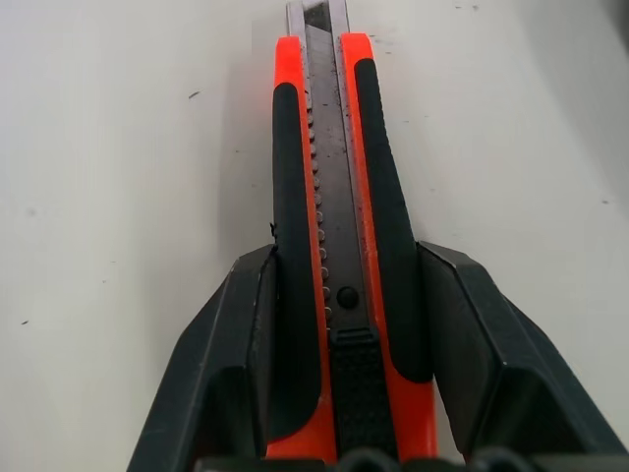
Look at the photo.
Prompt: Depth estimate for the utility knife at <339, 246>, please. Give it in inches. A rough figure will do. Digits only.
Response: 4

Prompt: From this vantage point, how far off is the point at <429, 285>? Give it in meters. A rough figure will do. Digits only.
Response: 0.08

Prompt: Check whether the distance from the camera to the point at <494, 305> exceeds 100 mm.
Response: No

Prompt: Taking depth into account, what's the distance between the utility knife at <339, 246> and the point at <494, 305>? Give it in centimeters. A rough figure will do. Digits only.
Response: 4

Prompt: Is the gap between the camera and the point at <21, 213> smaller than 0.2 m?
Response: Yes

